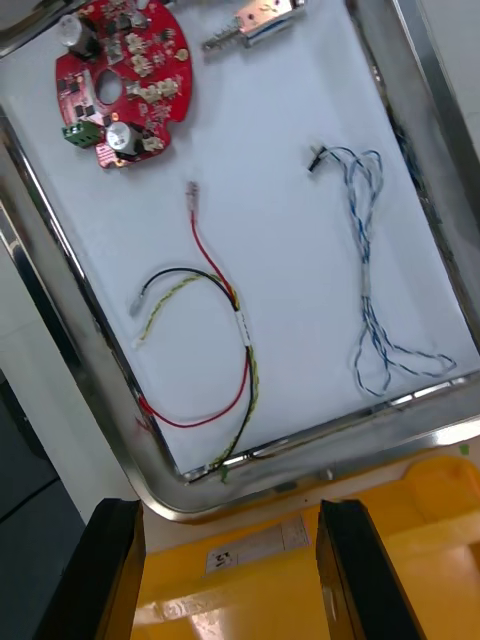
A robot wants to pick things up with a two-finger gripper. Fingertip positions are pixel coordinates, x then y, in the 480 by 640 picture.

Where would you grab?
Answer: [[75, 107], [87, 160]]

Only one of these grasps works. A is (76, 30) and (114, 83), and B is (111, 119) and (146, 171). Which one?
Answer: B

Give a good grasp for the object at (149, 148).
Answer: [[135, 106], [136, 174]]

